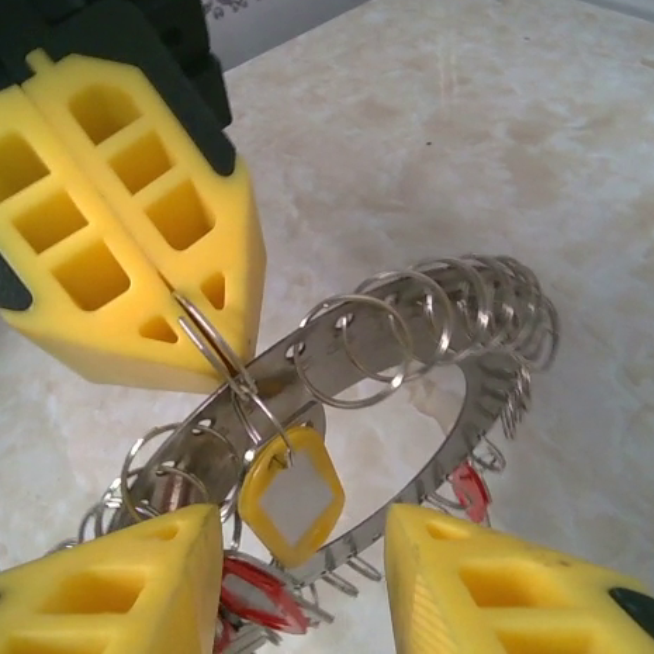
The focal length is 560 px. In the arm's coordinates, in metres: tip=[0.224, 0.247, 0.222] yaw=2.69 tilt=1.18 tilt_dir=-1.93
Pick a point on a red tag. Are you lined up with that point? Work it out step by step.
Red tag: at (255, 597)
Spot straight below the gripper: below the image
Offset right in the image ~ -0.016 m
Offset up in the image ~ -0.003 m
Image right, in the arm's axes = (cos(yaw), sin(yaw)) = (cos(2.69), sin(2.69)) = (-0.900, 0.436)
Image up, in the arm's axes = (-sin(yaw), cos(yaw)) = (-0.436, -0.900)
Move = offset right * image right + offset up * image up = -0.016 * (-0.900, 0.436) + (-0.003) * (-0.436, -0.900) = (0.016, -0.004) m
Target = tip + move = (0.224, 0.247) + (0.016, -0.004) = (0.240, 0.243) m
Distance to move = sqrt(0.016**2 + (-0.004)**2) = 0.016 m
Lined up (within 0.02 m)? 0.016 < 0.02, so yes
